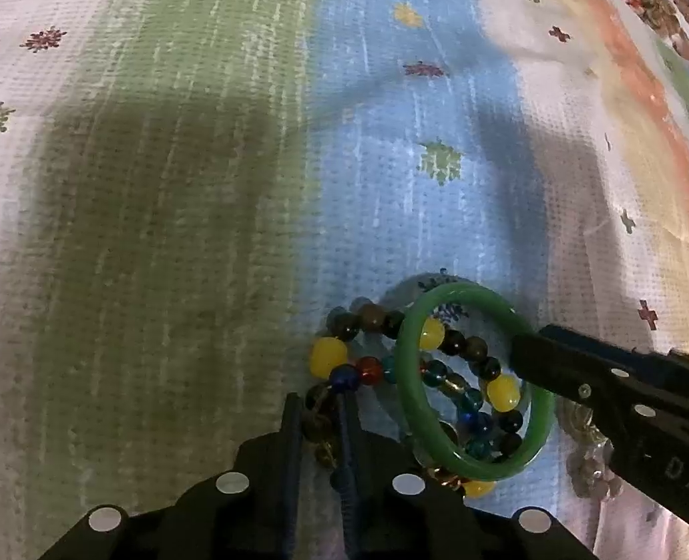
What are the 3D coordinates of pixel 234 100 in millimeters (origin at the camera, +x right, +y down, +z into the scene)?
(-42, -71, 147)

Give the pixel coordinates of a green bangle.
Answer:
(471, 380)

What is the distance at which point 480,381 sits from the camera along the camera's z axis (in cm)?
14.4

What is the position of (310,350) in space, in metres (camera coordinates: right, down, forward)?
(-0.011, 0.022, 0.128)

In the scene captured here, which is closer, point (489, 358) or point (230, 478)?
point (230, 478)

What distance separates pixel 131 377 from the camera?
106 mm

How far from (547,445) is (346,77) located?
7.04 inches

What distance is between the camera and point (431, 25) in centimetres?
20.3

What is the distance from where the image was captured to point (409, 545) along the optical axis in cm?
6.0

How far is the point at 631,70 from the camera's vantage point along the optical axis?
1.017 feet

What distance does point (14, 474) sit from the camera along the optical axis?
8.2 centimetres

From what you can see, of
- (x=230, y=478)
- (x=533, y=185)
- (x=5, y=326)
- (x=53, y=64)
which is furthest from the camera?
(x=533, y=185)

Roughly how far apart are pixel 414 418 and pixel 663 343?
0.596 feet

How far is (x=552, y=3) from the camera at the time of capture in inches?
11.15

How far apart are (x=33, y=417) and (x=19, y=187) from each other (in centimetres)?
8.0

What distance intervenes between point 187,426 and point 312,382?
41 mm

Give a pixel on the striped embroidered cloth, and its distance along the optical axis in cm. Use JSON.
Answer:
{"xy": [177, 166], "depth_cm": 13.2}

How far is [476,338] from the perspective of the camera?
0.145 meters

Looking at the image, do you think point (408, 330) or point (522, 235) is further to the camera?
point (522, 235)

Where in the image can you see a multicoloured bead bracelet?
(340, 362)
